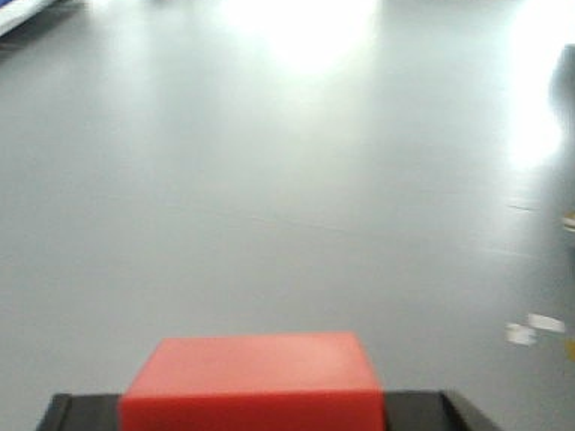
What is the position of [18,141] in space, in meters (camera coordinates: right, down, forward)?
(-0.921, -0.253, 2.511)

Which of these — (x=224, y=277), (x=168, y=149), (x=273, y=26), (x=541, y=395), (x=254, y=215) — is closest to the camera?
(x=541, y=395)

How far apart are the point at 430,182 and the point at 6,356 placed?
4.410ft

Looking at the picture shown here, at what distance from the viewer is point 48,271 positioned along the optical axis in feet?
6.103

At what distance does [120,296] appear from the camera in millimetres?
1770

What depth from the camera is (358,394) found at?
0.092 m

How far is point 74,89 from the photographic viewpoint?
2.935 metres

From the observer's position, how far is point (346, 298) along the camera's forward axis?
1.796 m

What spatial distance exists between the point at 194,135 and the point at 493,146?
40.00 inches

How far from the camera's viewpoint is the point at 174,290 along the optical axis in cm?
180.0

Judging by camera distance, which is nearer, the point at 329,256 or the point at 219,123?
the point at 329,256

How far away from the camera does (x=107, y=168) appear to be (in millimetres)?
2347

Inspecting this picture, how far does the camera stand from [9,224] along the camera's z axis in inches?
80.55

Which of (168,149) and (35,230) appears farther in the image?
(168,149)

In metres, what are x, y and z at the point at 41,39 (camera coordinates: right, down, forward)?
(-1.157, -0.827, 3.466)

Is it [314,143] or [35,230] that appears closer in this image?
[35,230]

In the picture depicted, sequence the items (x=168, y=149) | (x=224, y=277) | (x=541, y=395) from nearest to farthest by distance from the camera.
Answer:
(x=541, y=395) → (x=224, y=277) → (x=168, y=149)

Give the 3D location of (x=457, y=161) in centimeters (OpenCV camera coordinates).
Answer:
(54.8, -17.5, 243.5)

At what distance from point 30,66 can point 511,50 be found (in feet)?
6.895

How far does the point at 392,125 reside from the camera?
2681mm

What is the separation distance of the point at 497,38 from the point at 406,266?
6.564ft

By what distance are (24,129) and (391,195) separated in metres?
1.314
